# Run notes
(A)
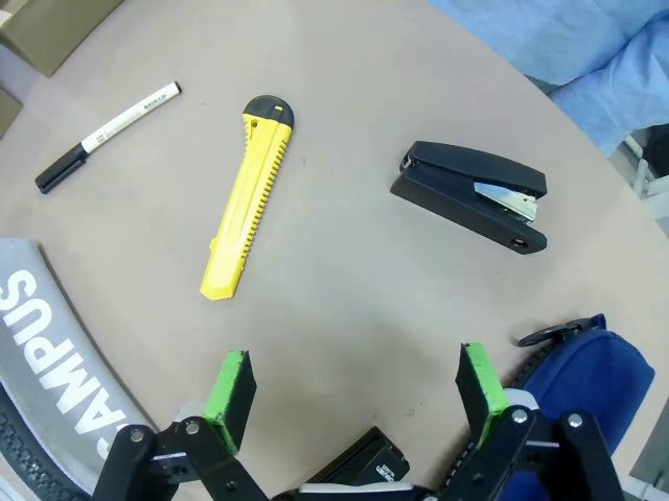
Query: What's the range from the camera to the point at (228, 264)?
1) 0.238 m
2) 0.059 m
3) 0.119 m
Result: 1
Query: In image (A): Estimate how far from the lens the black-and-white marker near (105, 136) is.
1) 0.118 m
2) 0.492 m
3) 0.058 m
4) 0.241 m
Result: 4
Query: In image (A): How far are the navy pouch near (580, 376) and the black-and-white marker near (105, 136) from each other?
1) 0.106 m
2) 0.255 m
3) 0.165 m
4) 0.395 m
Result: 4
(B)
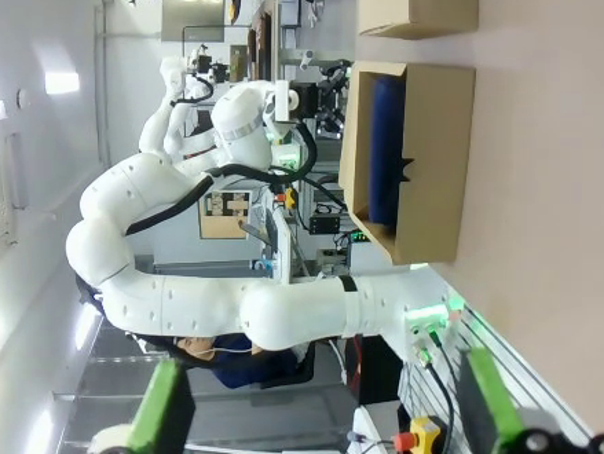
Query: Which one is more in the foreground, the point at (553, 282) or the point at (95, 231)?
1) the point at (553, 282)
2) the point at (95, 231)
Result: 1
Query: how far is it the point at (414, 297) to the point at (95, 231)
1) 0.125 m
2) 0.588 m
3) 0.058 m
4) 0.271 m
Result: 2
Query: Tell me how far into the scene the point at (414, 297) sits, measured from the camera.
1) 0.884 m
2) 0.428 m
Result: 1
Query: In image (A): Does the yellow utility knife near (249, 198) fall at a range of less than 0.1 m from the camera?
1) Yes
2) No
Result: 2
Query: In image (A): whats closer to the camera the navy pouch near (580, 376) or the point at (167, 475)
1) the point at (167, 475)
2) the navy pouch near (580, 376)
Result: 1
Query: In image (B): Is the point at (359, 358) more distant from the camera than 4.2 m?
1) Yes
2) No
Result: 2
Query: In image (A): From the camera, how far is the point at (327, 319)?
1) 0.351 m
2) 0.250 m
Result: 2
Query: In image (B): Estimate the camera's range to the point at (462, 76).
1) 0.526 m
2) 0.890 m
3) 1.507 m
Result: 1
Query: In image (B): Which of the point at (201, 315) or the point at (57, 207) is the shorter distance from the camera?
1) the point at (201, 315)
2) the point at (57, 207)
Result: 1
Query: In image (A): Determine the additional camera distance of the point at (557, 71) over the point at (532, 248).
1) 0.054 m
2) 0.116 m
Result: 1
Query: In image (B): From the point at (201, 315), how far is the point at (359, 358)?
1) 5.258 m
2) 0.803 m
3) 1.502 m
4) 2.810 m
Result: 3
